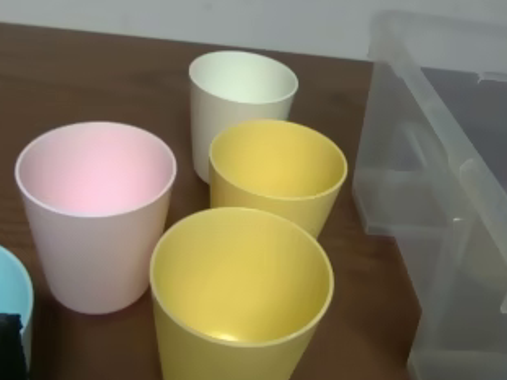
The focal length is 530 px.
In this picture, the white cup at (243,83) is positioned, with respect to the pink cup at (95,172), to the right.
In image terms, the vertical direction the white cup at (243,83) must move to reach the pink cup at (95,172) is down.
